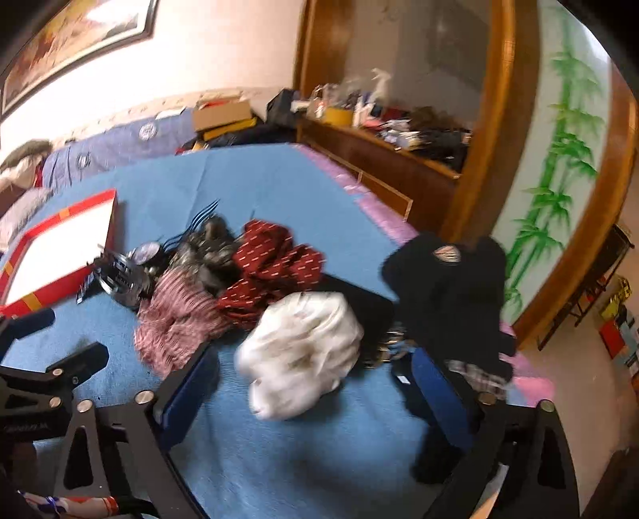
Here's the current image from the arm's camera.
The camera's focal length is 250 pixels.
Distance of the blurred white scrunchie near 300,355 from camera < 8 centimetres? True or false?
False
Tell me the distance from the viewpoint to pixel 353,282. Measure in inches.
Maybe 10.4 inches.
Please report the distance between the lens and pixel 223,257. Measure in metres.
That's 0.195 metres.
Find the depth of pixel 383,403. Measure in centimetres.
Around 16.3 centimetres.
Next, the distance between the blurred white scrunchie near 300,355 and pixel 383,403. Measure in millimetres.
Approximately 83 millimetres.
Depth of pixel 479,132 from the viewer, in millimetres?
Pixel 479,132 sits about 314 millimetres away.
